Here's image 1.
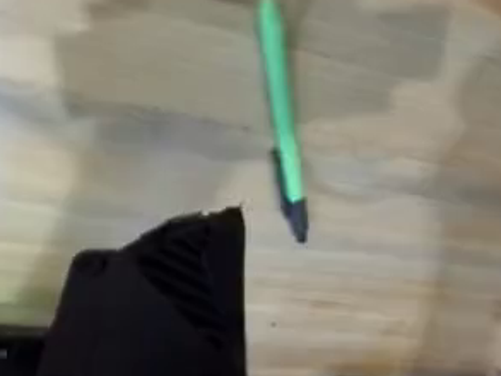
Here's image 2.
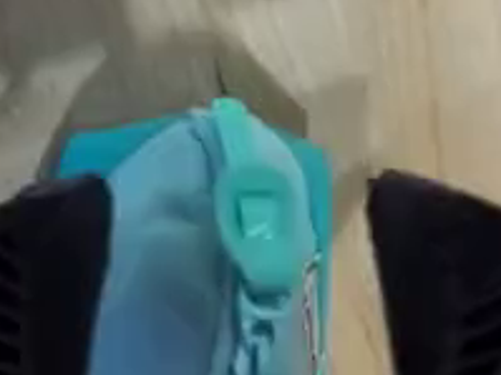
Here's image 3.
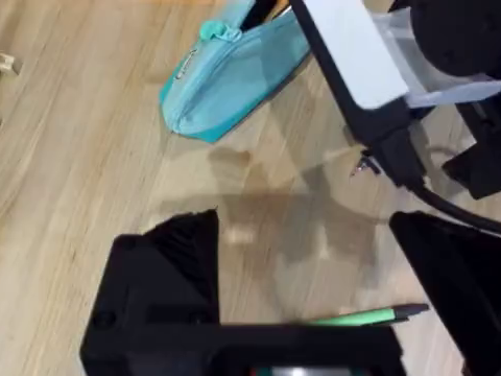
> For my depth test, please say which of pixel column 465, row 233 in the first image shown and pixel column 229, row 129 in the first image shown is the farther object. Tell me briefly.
Pixel column 465, row 233 in the first image shown is deeper.
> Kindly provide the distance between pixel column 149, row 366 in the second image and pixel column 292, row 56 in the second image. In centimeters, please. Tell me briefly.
10 cm
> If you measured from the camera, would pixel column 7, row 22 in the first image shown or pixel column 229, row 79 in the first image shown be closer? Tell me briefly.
Going with pixel column 7, row 22 in the first image shown.
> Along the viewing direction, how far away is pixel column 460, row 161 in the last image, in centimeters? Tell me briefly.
Roughly 33 cm from the viewpoint.
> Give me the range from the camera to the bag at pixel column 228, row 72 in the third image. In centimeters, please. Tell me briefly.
Somewhere near 34 cm.
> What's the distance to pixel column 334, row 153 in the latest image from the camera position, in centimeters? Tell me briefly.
Roughly 40 cm.
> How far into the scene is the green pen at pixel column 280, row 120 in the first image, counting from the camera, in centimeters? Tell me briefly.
Roughly 32 cm.
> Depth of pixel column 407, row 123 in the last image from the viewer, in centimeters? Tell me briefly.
The camera is 19 cm from pixel column 407, row 123 in the last image.
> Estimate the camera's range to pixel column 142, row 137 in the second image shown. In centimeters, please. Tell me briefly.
It's roughly 24 cm from the lens.
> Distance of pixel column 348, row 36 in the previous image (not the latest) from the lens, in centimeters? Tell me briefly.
Its depth is about 27 cm.
